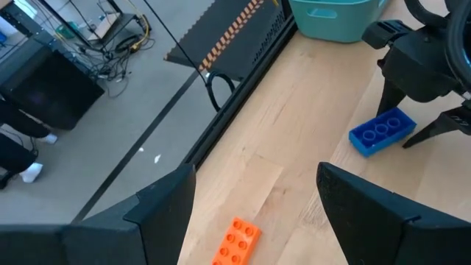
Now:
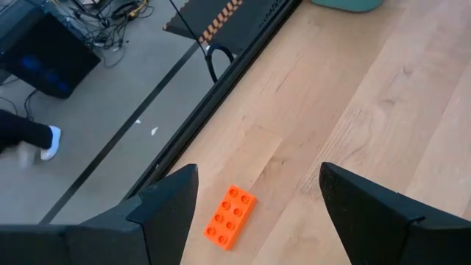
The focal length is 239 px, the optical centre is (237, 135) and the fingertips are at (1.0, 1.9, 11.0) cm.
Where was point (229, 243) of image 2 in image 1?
out of view
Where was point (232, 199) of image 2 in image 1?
[236, 232]
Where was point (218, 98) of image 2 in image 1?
[219, 130]
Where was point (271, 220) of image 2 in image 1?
[276, 251]
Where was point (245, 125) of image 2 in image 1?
[245, 156]
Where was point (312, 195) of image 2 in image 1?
[315, 224]
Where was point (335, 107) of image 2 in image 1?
[332, 136]
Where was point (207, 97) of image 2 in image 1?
[209, 130]
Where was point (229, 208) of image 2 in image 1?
[233, 241]
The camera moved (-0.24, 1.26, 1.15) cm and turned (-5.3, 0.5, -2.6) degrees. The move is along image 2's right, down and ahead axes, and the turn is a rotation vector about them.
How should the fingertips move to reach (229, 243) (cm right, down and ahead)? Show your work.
In image 1: out of view, so can't triangulate
Estimated depth ≈ 24.9 cm
Right of the camera = (x - centre x) * depth / focal length = (229 - 237) * 24.9 / 239 = -0.8 cm
Down from the camera = (y - centre y) * depth / focal length = (243 - 135) * 24.9 / 239 = 11.3 cm
Offset = (right, down, depth) - fingertips = (-0.8, 11.3, 24.9) - (1.0, 1.9, 11.0) = (-1.8, 9.4, 13.9) cm
Between the fingers? no
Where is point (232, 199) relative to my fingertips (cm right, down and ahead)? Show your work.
In image 1: (236, 232)
Lens distortion: small
Corrected for the turn = (236, 232) rotated by (5.3, -0.5, 2.6) degrees = (230, 207)
Shift in y = 207 - 199 = 8 px, too small to triangulate
Estimated depth ≈ 26.8 cm
Right of the camera = (x - centre x) * depth / focal length = (232 - 237) * 26.8 / 239 = -0.6 cm
Down from the camera = (y - centre y) * depth / focal length = (199 - 135) * 26.8 / 239 = 7.2 cm
Offset = (right, down, depth) - fingertips = (-0.6, 7.2, 26.8) - (1.0, 1.9, 11.0) = (-1.6, 5.3, 15.8) cm
Between the fingers? no
